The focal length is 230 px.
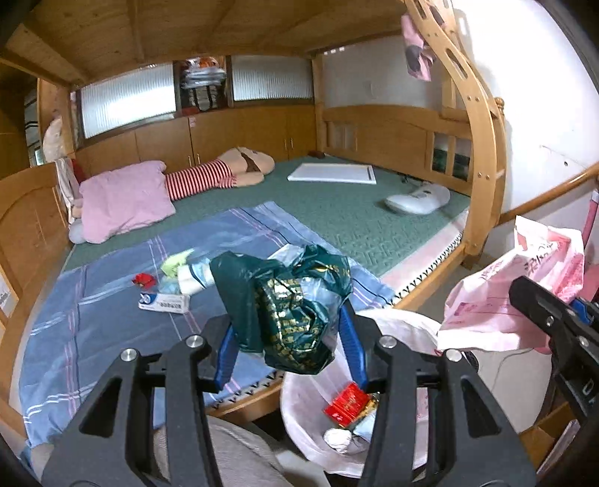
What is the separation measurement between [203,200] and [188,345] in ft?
3.703

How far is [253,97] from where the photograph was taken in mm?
1489

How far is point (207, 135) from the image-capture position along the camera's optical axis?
1412mm

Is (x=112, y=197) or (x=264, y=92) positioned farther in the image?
(x=264, y=92)

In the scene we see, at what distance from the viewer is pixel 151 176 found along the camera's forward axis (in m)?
1.012

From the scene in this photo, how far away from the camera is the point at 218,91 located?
144.5 cm

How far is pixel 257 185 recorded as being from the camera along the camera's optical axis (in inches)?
48.36

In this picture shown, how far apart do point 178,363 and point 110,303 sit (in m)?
0.618

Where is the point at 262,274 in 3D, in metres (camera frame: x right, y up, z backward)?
(-0.011, -0.014, -0.092)

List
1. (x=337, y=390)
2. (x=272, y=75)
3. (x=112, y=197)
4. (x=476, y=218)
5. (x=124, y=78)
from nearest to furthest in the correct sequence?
(x=337, y=390), (x=476, y=218), (x=112, y=197), (x=124, y=78), (x=272, y=75)

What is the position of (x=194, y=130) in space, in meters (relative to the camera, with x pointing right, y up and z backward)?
(-0.658, 0.756, -1.350)

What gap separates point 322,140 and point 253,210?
126.8cm

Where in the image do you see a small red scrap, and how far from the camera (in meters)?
[144,279], 0.514 meters

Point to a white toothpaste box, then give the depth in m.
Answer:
(165,302), 0.452 m

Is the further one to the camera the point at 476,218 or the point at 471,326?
the point at 476,218

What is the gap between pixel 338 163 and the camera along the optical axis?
5.238 feet

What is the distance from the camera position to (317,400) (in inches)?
13.22

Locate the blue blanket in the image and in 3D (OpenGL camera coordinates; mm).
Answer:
(112,315), at (-447, -188, -428)

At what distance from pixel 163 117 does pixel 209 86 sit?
1.474 feet

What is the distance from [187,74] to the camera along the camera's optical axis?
1289mm

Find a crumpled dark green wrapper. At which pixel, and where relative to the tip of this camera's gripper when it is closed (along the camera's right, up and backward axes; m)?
[288,300], offset (0.000, 0.010, 0.037)
